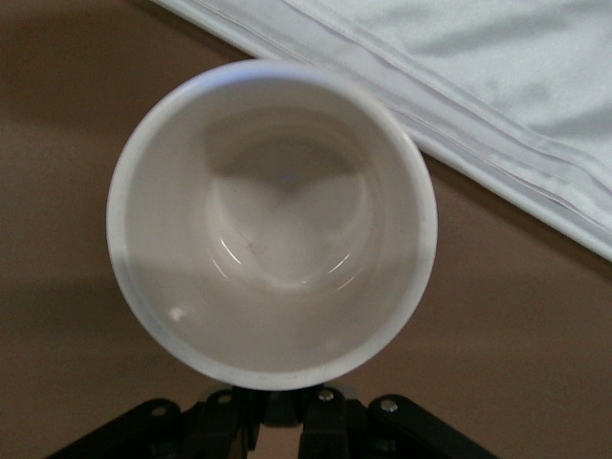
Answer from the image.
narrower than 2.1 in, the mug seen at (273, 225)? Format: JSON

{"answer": false}

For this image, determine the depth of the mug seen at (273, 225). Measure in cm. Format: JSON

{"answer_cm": 18.4}

